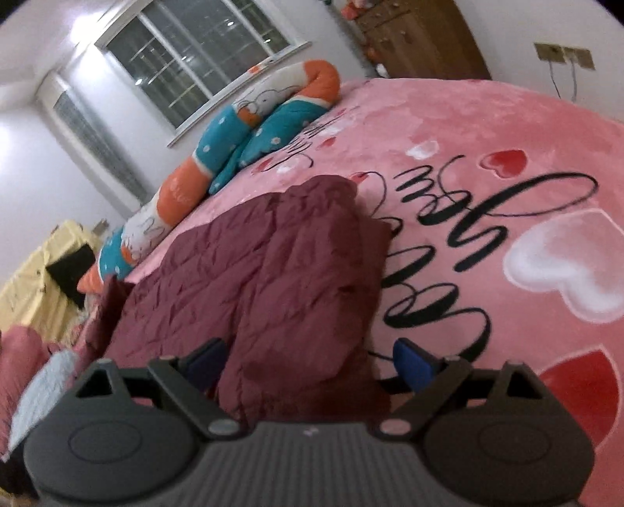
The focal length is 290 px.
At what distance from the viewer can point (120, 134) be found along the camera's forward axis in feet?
6.067

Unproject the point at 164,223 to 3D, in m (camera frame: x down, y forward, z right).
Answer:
(-0.167, 0.899, -0.512)

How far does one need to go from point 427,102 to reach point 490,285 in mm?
386

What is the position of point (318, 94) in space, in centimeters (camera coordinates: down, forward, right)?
(-52.8, 74.6, 1.6)

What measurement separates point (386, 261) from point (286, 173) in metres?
0.381

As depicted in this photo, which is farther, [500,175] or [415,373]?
[500,175]

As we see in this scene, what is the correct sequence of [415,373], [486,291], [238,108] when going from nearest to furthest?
[415,373] < [486,291] < [238,108]

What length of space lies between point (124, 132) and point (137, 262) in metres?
1.720

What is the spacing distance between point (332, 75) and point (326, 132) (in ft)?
1.037

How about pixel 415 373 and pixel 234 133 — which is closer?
pixel 415 373

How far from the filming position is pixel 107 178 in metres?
1.939

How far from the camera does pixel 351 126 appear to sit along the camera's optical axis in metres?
0.520

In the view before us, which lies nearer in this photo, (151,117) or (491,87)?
(491,87)

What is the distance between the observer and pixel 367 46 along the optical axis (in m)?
1.660

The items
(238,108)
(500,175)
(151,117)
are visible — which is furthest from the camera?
(151,117)

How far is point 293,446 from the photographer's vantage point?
5.0cm

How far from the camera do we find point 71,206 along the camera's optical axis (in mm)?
1605

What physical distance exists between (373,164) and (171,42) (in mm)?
2492

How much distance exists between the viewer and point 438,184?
25.8cm

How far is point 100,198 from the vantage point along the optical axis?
1.932m

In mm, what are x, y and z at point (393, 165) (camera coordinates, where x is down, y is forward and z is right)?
(-132, 333, 99)

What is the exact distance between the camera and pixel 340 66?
185.6cm

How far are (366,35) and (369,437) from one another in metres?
2.293
